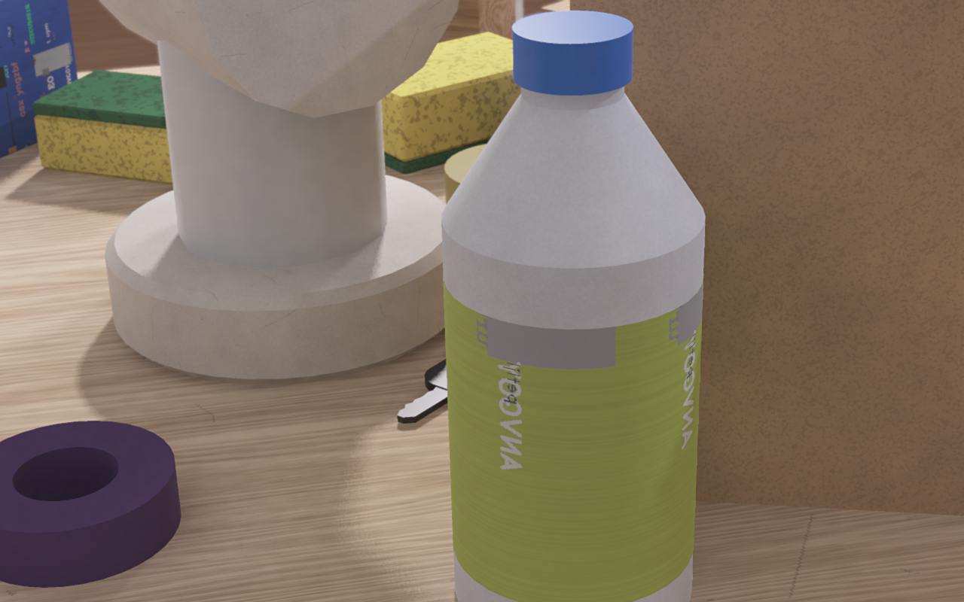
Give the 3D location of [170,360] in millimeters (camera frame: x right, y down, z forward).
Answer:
(-113, 21, 599)

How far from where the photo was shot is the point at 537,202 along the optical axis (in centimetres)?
40.3

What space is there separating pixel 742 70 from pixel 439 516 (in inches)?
6.54

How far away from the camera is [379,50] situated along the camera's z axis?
22.39 inches

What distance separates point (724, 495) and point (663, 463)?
0.089 metres

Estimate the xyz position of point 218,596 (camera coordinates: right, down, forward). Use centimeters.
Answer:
(-7.6, 8.5, 47.7)

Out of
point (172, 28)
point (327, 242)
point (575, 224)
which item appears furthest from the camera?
point (327, 242)

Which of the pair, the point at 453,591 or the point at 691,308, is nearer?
the point at 691,308

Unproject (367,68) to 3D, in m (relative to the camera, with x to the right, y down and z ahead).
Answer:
(-0.040, -0.080, 0.568)

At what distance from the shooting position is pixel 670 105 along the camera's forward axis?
0.464m

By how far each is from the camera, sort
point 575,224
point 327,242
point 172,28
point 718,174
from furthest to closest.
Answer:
point 327,242 → point 172,28 → point 718,174 → point 575,224

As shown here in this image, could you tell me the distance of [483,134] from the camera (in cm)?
80.4

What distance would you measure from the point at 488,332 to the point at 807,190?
0.112 metres

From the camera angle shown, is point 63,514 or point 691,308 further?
point 63,514

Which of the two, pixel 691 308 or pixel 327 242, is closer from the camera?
pixel 691 308

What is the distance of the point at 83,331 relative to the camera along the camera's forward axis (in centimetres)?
63.8

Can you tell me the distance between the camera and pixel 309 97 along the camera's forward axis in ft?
1.837

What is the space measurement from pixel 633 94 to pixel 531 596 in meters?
0.142

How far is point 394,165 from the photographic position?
78.9 centimetres

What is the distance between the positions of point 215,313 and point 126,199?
203mm

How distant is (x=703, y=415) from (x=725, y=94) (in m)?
0.103

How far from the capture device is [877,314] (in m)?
0.481

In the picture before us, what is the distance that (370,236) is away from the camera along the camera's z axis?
621 millimetres
